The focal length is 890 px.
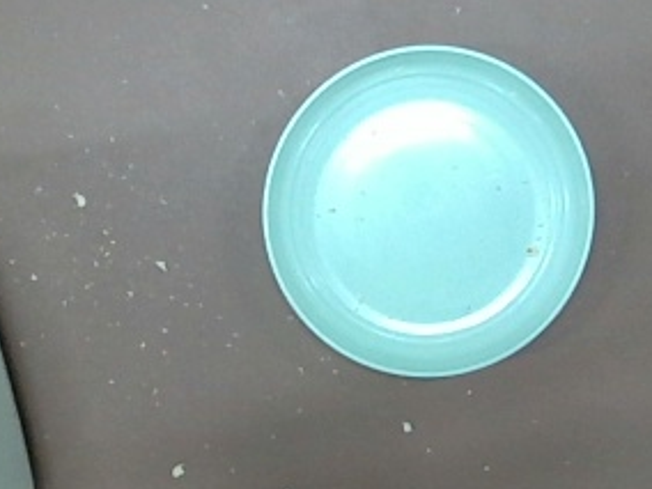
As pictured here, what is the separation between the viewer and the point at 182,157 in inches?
22.17

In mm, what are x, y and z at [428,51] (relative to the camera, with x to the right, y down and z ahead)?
(61, -114, 534)

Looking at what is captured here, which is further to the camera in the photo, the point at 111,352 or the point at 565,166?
the point at 111,352

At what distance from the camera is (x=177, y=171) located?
0.564 m

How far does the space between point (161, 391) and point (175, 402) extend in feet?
0.038

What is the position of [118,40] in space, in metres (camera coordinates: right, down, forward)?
(-0.129, -0.127, 0.560)

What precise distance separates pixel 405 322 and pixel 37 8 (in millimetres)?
301

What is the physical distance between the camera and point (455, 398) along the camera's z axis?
0.566m

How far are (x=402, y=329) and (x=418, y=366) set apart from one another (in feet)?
0.082

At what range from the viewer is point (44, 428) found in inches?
22.73

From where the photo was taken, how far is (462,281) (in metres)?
0.555

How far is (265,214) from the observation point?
54.2cm

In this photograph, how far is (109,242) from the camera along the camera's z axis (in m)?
0.568

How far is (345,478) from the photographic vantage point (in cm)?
57.2

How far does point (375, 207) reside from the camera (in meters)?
0.554

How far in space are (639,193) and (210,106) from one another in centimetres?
27.3

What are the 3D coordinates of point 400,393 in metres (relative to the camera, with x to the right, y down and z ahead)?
(0.048, 0.096, 0.567)

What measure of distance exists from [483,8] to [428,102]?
2.66 inches

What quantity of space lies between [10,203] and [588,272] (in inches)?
14.52
